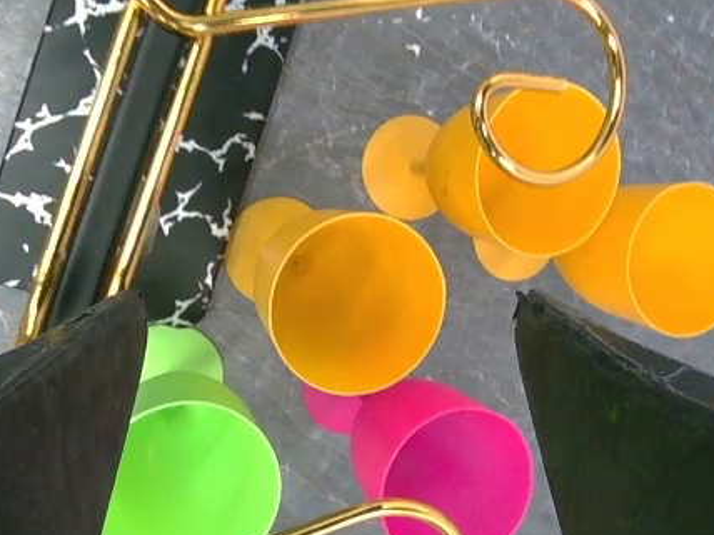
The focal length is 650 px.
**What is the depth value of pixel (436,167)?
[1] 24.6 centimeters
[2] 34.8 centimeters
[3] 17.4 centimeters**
2

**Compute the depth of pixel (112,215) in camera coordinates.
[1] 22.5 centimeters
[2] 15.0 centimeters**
2

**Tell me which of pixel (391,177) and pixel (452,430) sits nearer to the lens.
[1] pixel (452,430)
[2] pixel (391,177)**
1

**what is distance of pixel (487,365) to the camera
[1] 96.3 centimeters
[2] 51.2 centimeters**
2

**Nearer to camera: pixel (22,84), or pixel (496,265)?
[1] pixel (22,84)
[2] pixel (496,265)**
1

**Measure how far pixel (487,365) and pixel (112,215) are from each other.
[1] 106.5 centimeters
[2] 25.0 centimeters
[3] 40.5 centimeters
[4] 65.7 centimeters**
3

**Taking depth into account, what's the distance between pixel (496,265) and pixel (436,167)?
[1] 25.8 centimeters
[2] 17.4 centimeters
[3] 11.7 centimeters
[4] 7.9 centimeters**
2

